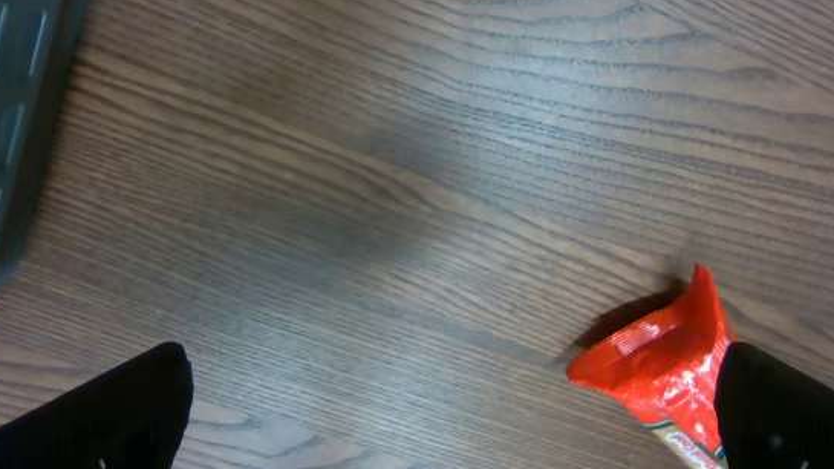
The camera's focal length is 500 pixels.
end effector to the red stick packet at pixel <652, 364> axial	131 millimeters
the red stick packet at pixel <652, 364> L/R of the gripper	Right
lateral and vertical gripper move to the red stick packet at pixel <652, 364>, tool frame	Right 113 millimeters / down 130 millimeters
